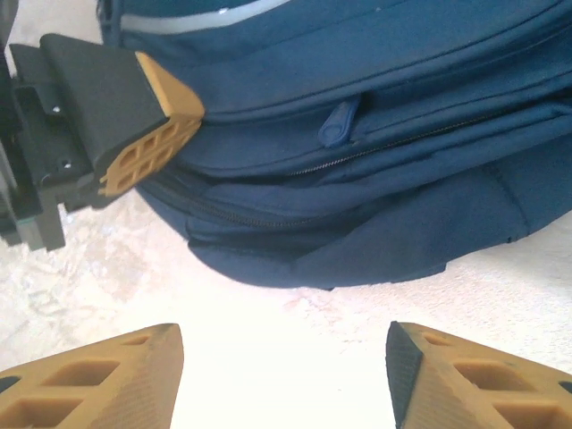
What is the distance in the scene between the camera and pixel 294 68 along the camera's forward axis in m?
0.16

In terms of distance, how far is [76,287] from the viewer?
0.29 m

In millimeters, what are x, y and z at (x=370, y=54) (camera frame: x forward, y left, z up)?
(145, -36, 65)

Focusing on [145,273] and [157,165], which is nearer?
[157,165]

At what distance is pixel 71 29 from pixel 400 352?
0.41 metres

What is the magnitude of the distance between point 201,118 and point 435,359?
151mm

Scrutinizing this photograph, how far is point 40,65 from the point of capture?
0.14 metres

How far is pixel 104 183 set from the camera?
5.95 inches

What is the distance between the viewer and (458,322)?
17.7 cm

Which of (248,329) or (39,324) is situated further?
(39,324)

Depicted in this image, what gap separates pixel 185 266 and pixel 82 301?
0.351ft

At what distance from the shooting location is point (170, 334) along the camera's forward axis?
0.279 ft

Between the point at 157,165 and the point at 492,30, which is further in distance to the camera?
the point at 157,165

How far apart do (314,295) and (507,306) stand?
0.10 meters

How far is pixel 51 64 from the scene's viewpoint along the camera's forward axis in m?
0.14

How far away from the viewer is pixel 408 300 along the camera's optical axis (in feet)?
0.62

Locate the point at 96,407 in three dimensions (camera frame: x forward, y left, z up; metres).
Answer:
(0.056, 0.030, -0.031)
